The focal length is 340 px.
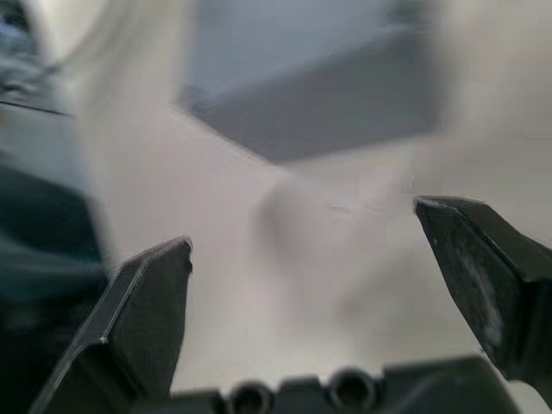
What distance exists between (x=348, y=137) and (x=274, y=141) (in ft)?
0.097

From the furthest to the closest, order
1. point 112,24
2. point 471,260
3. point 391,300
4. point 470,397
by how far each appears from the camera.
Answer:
1. point 112,24
2. point 391,300
3. point 471,260
4. point 470,397

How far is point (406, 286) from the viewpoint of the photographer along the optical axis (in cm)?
10.3

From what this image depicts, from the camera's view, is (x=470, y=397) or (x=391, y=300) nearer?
(x=470, y=397)

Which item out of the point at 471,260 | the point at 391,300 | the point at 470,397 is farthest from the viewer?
the point at 391,300

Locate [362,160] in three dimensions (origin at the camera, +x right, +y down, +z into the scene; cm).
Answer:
(3.1, -1.6, 12.1)

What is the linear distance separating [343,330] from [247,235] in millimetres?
52

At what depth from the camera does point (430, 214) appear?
0.093 meters

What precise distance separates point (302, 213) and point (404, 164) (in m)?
0.041

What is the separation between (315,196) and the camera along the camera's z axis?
12.8 centimetres

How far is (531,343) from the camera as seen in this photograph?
6.2cm

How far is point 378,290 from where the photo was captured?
0.107 meters

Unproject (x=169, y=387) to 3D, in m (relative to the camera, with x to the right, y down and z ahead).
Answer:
(-0.024, 0.041, 0.075)

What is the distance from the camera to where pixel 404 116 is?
0.358ft

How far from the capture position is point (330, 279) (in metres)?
0.117

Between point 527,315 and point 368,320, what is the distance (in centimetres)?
5.2

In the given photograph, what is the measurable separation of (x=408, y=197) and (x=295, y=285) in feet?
0.163

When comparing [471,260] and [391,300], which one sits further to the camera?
[391,300]

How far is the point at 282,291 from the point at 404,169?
6.1cm

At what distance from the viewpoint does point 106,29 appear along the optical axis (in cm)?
23.6

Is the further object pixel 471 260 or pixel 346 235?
pixel 346 235

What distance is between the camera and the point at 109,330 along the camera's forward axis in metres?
0.061

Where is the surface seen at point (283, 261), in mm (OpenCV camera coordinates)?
(3, 21, 128)
